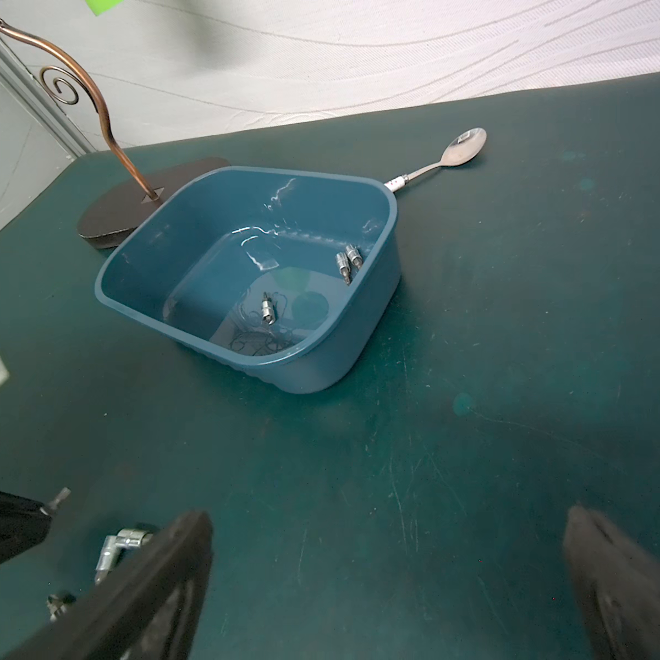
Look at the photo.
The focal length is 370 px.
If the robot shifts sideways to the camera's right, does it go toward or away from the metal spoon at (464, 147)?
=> toward
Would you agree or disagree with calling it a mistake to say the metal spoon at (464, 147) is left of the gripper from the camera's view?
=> agree
